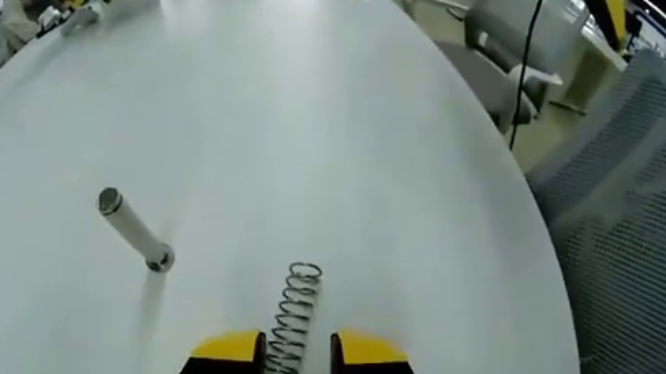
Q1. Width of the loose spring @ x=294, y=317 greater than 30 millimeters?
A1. Nope

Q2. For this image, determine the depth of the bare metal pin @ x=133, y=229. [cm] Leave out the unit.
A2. 11.2

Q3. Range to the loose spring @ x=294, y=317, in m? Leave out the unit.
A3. 0.128

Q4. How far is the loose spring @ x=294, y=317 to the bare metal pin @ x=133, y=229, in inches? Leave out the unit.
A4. 3.3

